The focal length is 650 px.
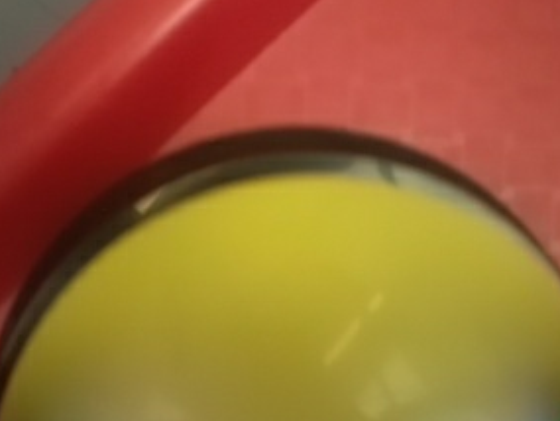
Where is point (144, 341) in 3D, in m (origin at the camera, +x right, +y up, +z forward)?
(-0.015, -0.015, 0.072)

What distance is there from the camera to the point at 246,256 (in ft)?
0.24

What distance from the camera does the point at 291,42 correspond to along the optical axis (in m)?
0.10

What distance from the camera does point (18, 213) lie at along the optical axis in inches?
3.44

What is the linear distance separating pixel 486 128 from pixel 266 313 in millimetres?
52

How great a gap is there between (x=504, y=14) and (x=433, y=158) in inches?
1.05

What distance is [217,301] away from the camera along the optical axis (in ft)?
0.24

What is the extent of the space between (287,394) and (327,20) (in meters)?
0.06

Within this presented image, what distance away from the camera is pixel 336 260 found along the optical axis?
0.07 metres

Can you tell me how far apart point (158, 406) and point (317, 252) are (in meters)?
0.03

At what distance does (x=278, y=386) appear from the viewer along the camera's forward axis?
7.2 centimetres

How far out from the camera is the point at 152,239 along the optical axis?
7.2cm

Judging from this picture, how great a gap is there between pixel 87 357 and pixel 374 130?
2.17 inches

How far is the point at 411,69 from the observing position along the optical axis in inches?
4.05

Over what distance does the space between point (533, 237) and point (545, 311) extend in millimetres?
25

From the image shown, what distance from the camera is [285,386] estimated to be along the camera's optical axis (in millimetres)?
72

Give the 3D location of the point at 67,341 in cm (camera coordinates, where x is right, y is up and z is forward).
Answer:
(-2.4, -1.5, 7.2)

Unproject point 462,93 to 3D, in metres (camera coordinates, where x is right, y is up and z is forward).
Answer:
(0.029, 0.019, 0.103)
